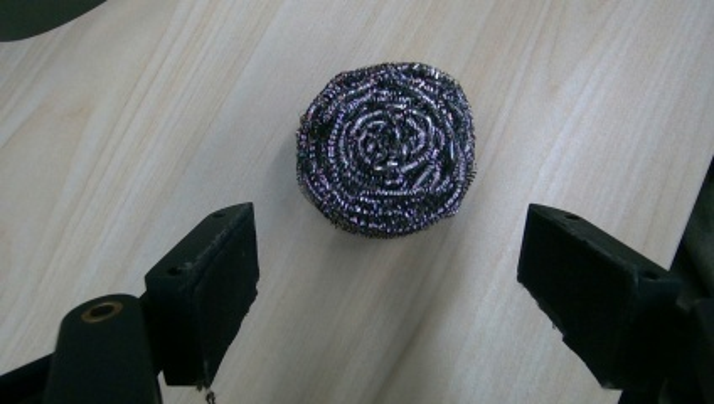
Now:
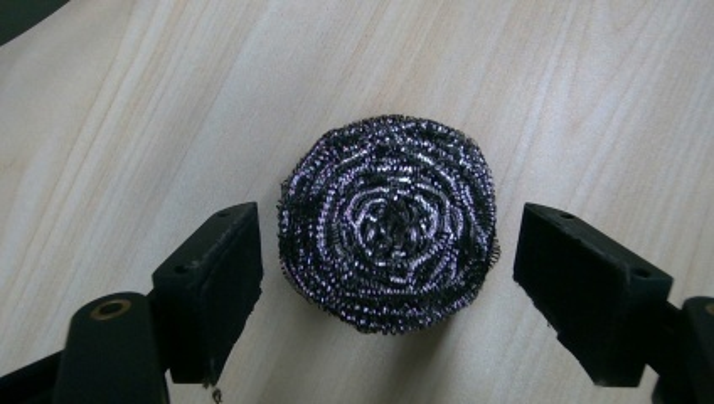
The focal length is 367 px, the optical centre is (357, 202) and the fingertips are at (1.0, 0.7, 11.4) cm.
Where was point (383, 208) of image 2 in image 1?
[381, 128]
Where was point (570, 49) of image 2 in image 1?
[549, 27]
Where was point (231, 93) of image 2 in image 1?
[260, 58]
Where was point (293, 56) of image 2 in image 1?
[313, 29]
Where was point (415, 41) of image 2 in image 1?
[415, 18]
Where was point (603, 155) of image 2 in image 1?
[577, 116]
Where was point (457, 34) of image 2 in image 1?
[452, 13]
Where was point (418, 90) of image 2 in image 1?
[417, 57]
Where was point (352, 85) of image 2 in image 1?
[362, 52]
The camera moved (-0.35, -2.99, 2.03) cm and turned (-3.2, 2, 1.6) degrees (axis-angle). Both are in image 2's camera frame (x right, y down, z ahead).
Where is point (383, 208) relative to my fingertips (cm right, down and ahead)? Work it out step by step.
Match in image 1: (381, 128)
Lens distortion: small
Without the rotation = (381, 128) rotated by (3.2, -2, -1.6) degrees = (366, 106)
Parallax in y = 106 − 208 = -102 px
Pixels from centre = 106 − 202 = -96 px
Depth = (focal length × move down − pixels from centre × move ahead) / parallax = (367 × (-2.99) − (-96) × 2.03) / (-102) = (-1097.33 − (-194.88)) / (-102) = -902.45 / (-102) = 8.8 cm
Right of the camera = (x − centre x) × depth / focal length = (383 − 357) × 8.8 / 367 = 0.6 cm
Down from the camera = (y − centre y) × depth / focal length = (208 − 202) × 8.8 / 367 = 0.1 cm
From the fingertips = (right, down, depth) − fingertips = (0.6, 0.1, 8.8) − (1.0, 0.7, 11.4) = (-0.4, -0.6, -2.6) cm
Between the fingers? maybe
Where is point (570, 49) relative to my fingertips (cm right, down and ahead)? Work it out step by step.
Match in image 1: (549, 27)
Lens distortion: small
Without the rotation = (549, 27) rotated by (3.2, -2, -1.6) degrees = (533, -1)
Parallax in y = -1 − 49 = -50 px
Pixels from centre = -1 − 202 = -203 px
Depth = (focal length × move down − pixels from centre × move ahead) / parallax = (367 × (-2.99) − (-203) × 2.03) / (-50) = (-1097.33 − (-412.09)) / (-50) = -685.24 / (-50) = 13.7 cm
Right of the camera = (x − centre x) × depth / focal length = (570 − 357) × 13.7 / 367 = 8.0 cm
Down from the camera = (y − centre y) × depth / focal length = (49 − 202) × 13.7 / 367 = -5.7 cm
From the fingertips = (right, down, depth) − fingertips = (8.0, -5.7, 13.7) − (1.0, 0.7, 11.4) = (7.0, -6.4, 2.3) cm
Between the fingers? no
